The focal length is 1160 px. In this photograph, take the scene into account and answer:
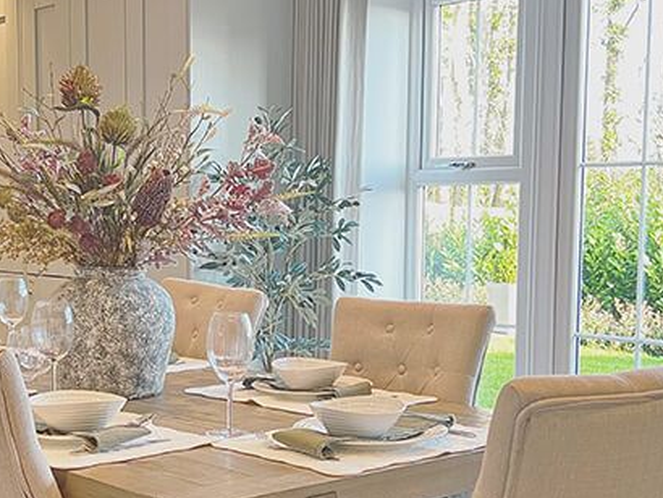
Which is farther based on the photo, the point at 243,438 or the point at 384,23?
the point at 384,23

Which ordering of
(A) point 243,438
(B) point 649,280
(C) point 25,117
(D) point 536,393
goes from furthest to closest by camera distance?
(B) point 649,280
(C) point 25,117
(A) point 243,438
(D) point 536,393

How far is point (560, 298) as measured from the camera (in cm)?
439

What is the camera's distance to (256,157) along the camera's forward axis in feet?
8.09

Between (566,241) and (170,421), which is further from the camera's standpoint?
(566,241)

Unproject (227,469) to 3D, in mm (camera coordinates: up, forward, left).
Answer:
(-364, 1886, 172)

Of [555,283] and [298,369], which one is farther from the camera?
[555,283]

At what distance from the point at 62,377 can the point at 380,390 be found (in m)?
0.79

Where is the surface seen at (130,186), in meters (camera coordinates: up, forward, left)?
(0.13, 2.45, 0.43)

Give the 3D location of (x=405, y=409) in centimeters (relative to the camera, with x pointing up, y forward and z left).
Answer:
(-33, 237, -15)

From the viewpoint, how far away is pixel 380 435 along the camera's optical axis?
6.78 feet

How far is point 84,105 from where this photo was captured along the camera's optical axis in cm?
246

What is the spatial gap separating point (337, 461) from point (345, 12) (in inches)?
121

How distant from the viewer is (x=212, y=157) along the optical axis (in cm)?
482

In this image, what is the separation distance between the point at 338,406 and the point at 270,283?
2487 millimetres

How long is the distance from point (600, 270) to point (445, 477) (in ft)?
7.87

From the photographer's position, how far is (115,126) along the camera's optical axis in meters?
2.39

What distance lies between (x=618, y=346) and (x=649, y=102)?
87 centimetres

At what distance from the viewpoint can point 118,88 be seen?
505cm

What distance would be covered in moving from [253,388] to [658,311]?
1.95 meters

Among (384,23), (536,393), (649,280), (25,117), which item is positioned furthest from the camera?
(384,23)

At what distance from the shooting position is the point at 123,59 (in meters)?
5.04

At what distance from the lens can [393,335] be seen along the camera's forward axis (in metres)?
2.96
